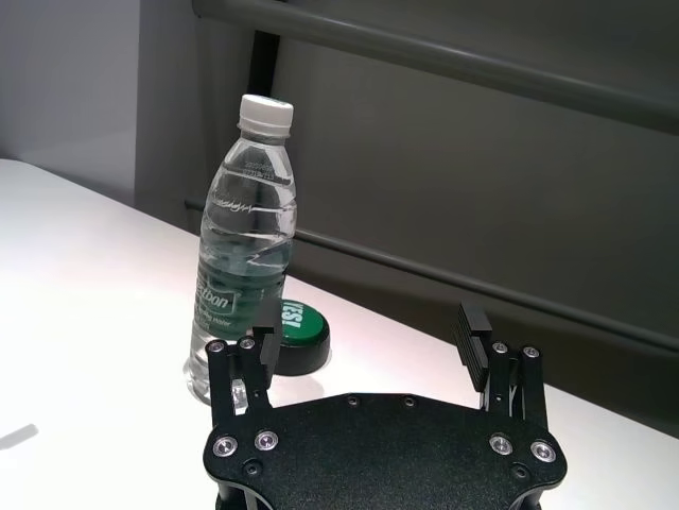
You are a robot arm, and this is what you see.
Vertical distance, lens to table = 0.24 m
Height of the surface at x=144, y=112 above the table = 0.13 m
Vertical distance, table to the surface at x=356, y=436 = 0.16 m
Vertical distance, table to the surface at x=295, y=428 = 0.16 m
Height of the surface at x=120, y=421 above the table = 0.00 m
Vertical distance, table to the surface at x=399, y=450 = 0.17 m
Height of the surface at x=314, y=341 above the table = 0.03 m
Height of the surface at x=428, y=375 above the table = 0.00 m
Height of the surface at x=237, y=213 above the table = 0.16 m
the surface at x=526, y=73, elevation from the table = 0.30 m
